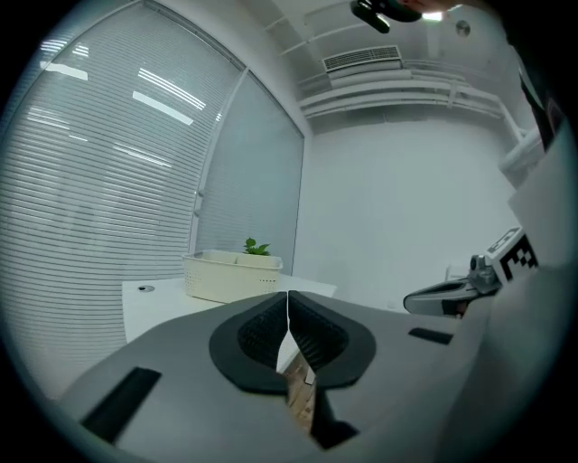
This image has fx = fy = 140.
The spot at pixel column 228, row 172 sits 76.4 cm from the camera.
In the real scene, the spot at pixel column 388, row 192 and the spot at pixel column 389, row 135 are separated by 86.6 cm, point to point.
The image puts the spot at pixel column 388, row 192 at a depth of 127.7 cm.
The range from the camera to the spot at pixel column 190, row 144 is 54.0 cm.
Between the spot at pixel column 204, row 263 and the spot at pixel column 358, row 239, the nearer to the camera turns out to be the spot at pixel column 204, row 263.
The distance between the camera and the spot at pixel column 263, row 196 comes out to 105.9 cm.
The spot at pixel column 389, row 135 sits 133.6 cm from the camera.
